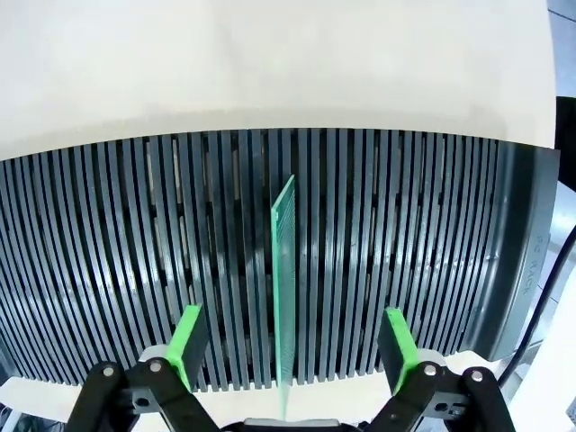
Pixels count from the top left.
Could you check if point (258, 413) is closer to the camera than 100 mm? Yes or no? no
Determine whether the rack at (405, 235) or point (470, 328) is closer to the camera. the rack at (405, 235)
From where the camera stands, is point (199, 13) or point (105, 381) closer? point (105, 381)
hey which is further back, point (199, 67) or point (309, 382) point (309, 382)
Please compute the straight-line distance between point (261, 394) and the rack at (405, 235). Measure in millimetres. 173 mm
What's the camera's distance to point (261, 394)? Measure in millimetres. 243 mm
